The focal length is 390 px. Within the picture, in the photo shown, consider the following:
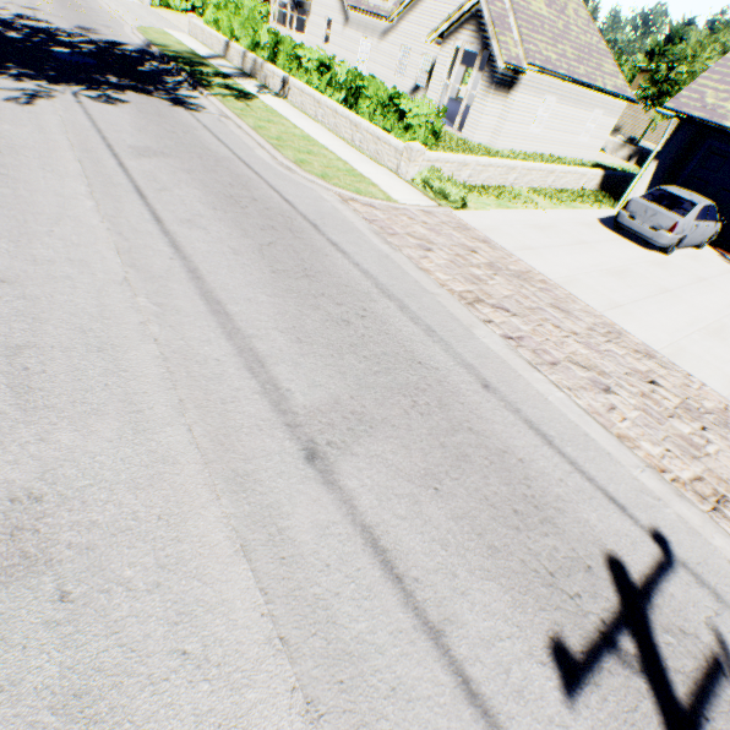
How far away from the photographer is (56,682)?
2.27 meters

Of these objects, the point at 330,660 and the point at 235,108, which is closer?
the point at 330,660

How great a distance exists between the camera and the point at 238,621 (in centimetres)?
271

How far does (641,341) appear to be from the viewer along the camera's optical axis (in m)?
7.57

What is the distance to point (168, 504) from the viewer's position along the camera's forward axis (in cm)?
317

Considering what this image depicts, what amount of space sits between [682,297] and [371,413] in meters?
10.0

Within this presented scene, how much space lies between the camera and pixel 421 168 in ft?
37.6

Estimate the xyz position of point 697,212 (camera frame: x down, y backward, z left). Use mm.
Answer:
(-4641, -12023, -10121)

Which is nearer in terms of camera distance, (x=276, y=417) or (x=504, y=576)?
(x=504, y=576)

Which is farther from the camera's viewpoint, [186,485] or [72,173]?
[72,173]

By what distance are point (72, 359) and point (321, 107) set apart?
13.5m

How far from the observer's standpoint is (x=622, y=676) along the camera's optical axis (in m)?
3.05

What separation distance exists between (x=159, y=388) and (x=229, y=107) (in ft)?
40.0

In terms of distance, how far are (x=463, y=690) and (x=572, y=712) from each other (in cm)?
82

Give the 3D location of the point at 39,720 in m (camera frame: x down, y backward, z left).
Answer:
(1.96, -2.14, 1.80)

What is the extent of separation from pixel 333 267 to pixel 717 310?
32.6 feet

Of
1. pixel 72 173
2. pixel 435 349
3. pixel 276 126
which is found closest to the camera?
pixel 435 349

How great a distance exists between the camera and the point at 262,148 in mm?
10595

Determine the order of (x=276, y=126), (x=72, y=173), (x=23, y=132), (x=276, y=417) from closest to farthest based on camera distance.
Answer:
1. (x=276, y=417)
2. (x=72, y=173)
3. (x=23, y=132)
4. (x=276, y=126)

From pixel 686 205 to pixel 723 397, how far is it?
27.4 feet

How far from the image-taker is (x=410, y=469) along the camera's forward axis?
158 inches

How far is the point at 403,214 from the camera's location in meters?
9.31

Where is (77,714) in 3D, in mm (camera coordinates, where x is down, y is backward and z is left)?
(1975, -2195, 1623)
